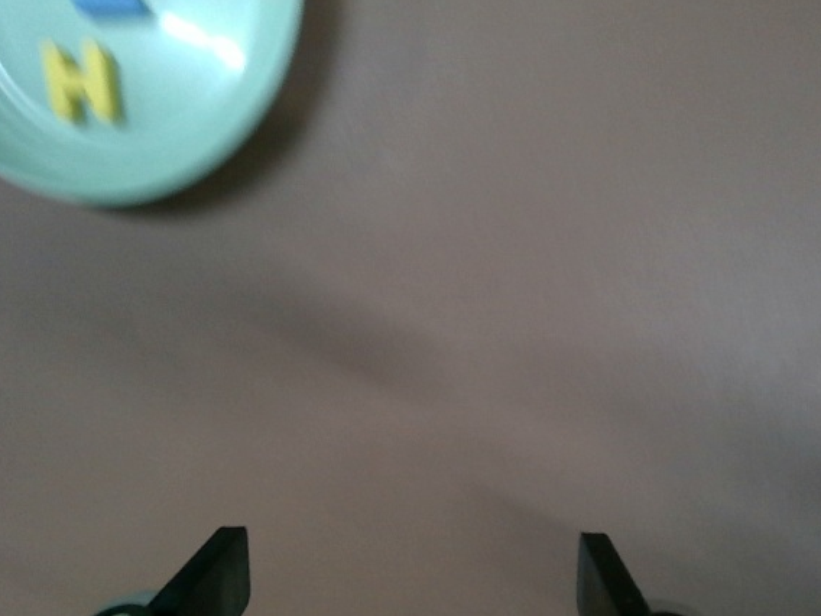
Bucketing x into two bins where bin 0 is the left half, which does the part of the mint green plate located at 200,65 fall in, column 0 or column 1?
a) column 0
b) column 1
a)
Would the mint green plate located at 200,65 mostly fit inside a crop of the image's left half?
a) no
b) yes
b)
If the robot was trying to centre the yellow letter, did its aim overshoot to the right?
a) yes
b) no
a)
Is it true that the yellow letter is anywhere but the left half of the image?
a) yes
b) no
b)
